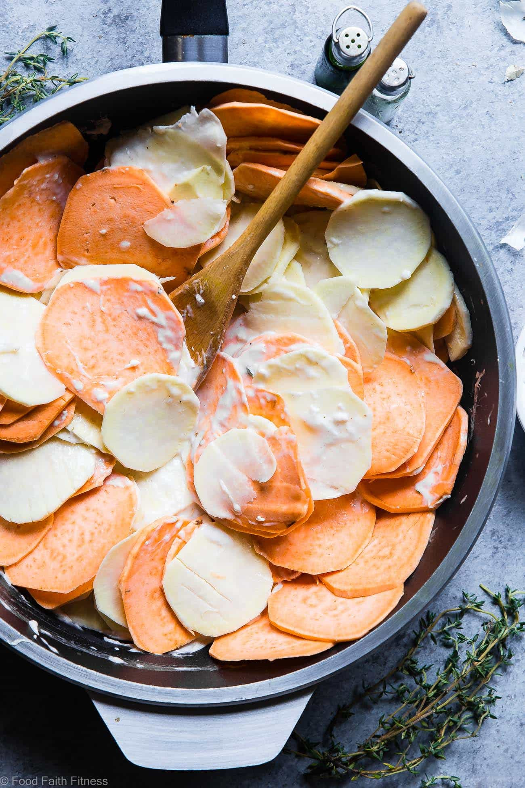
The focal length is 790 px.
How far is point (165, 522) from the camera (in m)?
0.416
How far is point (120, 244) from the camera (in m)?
0.412
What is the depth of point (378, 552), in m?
0.421
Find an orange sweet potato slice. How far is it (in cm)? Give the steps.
Position in the image: (108, 335)
Edges: (38, 347), (183, 322)
Size in the image = sqrt((183 - 38)**2 + (347 - 322)**2) = 147 px
Physical size ~ 7.6 cm
Distance = focal length * physical size / size in the image = 790 * 7.6 / 147 = 40.8 cm
